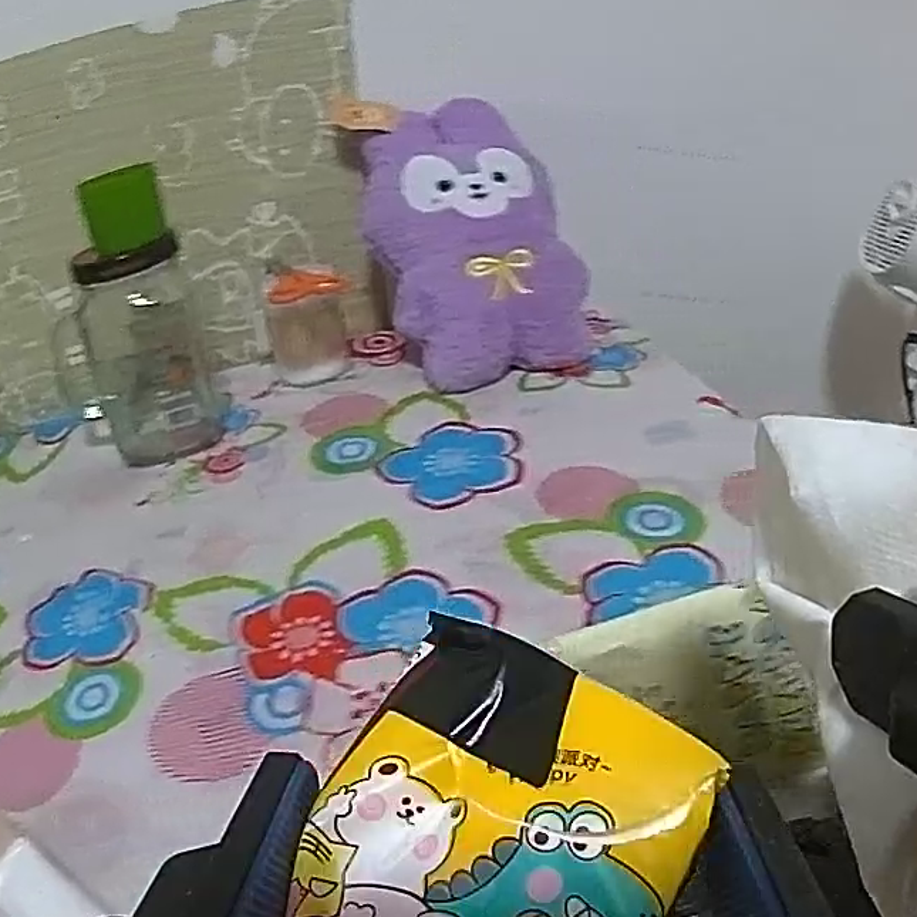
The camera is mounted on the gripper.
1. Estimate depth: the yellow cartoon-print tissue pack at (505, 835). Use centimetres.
10.4 centimetres
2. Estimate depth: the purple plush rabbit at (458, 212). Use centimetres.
55.2 centimetres
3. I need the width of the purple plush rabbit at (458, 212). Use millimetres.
120 millimetres
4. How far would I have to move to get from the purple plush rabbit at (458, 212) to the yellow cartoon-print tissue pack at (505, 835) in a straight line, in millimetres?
518 millimetres
